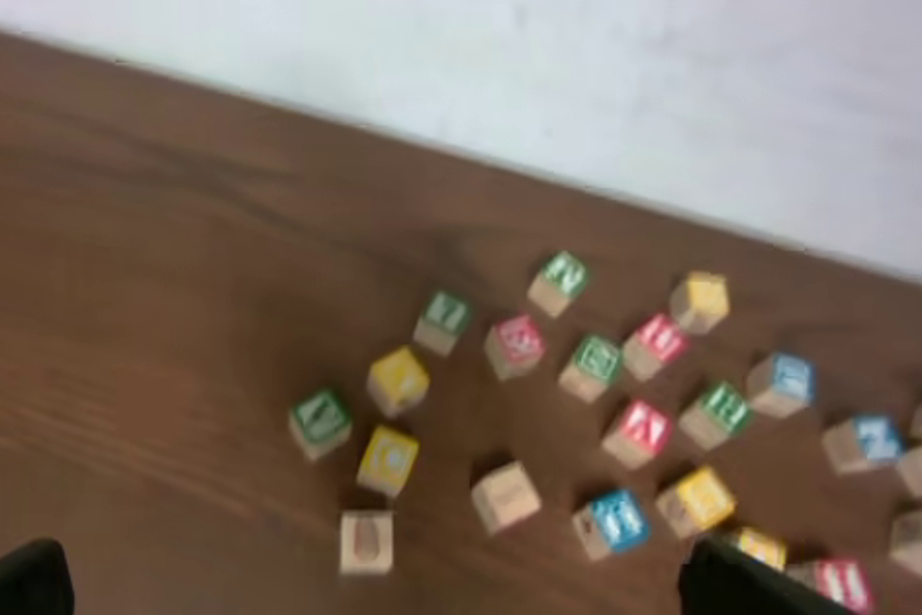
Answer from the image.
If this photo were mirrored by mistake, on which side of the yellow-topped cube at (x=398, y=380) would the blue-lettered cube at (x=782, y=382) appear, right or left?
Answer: left
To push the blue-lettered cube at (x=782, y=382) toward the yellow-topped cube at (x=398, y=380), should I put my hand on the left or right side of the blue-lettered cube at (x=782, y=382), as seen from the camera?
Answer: right
